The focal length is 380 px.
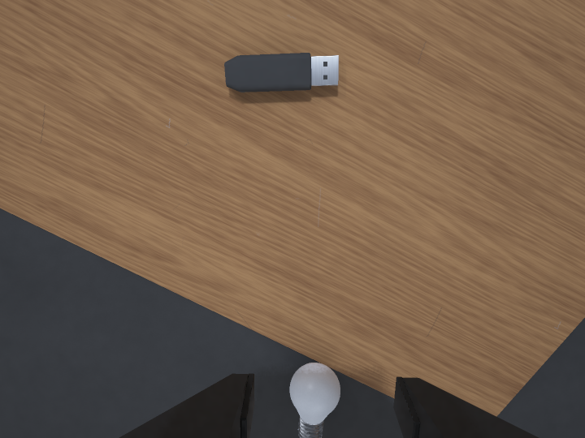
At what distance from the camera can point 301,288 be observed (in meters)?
0.203

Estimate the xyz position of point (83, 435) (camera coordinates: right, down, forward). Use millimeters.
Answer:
(-135, 141, 247)

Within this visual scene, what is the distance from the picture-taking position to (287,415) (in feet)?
0.758

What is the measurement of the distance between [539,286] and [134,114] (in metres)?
0.217

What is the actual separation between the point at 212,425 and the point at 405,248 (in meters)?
0.134

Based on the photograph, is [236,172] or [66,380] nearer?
[236,172]

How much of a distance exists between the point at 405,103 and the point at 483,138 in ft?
0.129

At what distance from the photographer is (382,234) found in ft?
0.627

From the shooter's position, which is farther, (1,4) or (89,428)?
(89,428)

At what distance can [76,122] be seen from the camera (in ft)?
0.606

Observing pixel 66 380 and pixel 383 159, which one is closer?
pixel 383 159

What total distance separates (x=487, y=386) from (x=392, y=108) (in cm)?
16.2

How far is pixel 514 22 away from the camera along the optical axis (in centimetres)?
16.0

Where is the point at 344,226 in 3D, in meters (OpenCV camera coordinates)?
(0.026, 0.004, 0.191)

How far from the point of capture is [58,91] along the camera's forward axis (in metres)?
0.181

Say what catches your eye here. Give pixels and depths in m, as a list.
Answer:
- bulb [314, 397]: 0.191 m
- USB stick [280, 72]: 0.164 m

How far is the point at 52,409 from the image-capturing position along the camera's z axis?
0.795ft

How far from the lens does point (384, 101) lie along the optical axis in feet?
0.566
